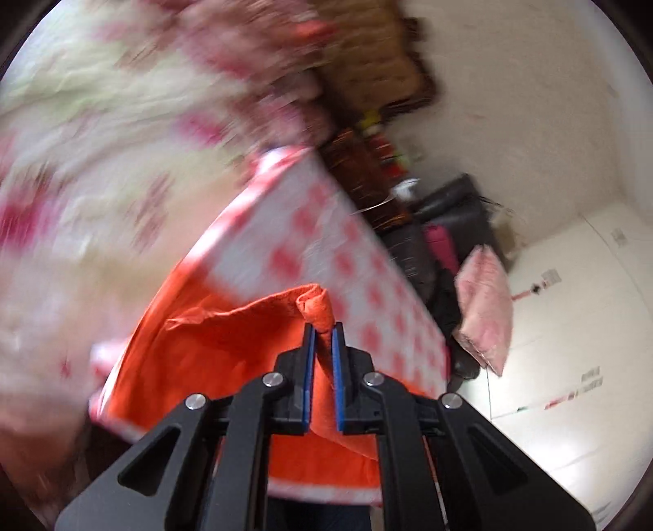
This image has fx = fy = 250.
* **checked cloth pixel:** (310, 244)
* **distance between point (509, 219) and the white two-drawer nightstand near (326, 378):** No white two-drawer nightstand visible
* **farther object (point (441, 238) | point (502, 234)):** Point (502, 234)
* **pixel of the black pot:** Not in view
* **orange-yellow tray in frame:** No
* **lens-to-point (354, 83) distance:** 115 centimetres
